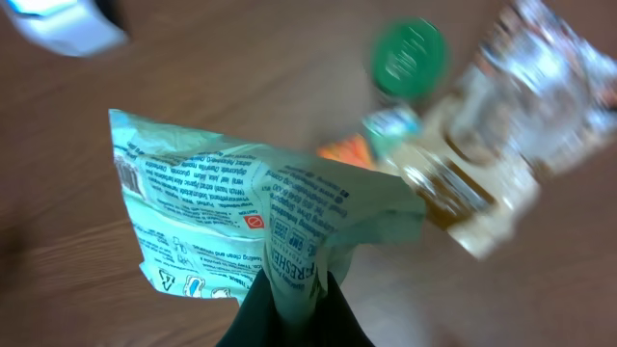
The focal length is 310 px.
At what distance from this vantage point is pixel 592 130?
11.91 inches

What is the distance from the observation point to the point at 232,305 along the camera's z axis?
413 mm

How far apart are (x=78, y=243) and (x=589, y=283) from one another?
2.133 feet

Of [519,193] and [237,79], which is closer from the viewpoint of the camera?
[519,193]

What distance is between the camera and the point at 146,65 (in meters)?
0.423

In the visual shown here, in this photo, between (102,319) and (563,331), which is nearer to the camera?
(563,331)

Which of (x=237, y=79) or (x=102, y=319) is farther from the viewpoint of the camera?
(x=102, y=319)

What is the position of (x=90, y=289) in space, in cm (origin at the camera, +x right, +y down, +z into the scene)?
(-32.2, 17.5, 46.2)

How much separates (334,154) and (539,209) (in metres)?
0.227

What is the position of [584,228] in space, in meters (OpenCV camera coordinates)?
(0.291, 0.059, 0.323)

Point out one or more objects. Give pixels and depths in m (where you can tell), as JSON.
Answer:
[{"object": "scanner", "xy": [67, 23], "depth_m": 0.375}, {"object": "pale green plastic packet", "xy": [241, 222]}]

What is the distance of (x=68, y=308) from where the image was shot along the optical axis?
1.549 ft

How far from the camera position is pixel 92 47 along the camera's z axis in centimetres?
42.5

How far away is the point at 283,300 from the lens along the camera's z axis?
0.228ft

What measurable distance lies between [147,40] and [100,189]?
221 millimetres

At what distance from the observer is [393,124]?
0.313 m

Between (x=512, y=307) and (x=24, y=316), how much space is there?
2.274 feet

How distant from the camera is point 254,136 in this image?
39.5cm
